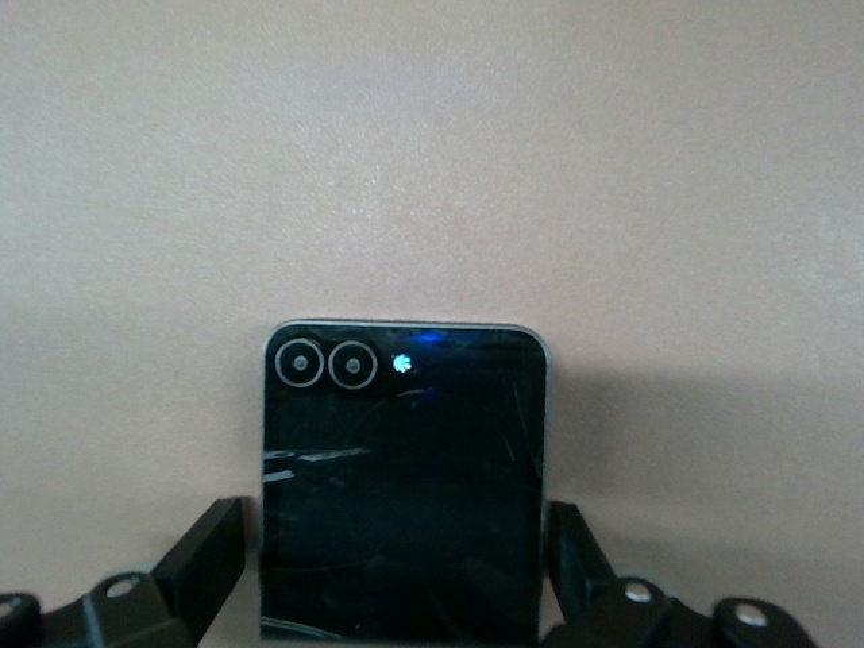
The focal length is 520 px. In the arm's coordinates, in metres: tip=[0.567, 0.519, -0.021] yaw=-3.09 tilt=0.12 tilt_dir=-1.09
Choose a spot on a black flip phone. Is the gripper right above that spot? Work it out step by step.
Black flip phone: pixel (404, 481)
Going straight down, the gripper lands at: (401, 516)
Offset right in the picture ≈ 0.005 m
Offset up in the picture ≈ 0.021 m
Picture right, in the arm's axes = (cos(yaw), sin(yaw)) = (cos(-3.09), sin(-3.09)) = (-0.999, -0.052)
Picture up, in the arm's axes = (-sin(yaw), cos(yaw)) = (0.052, -0.999)
Move = offset right * picture right + offset up * picture up = 0.005 * (-0.999, -0.052) + 0.021 * (0.052, -0.999) = (-0.004, -0.021) m
Goal = tip + move = (0.567, 0.519) + (-0.004, -0.021) = (0.563, 0.498) m
Distance to move = sqrt((-0.004)^2 + (-0.021)^2) = 0.021 m
Lined up (within 0.02 m)? 0.021 >= 0.02, so no
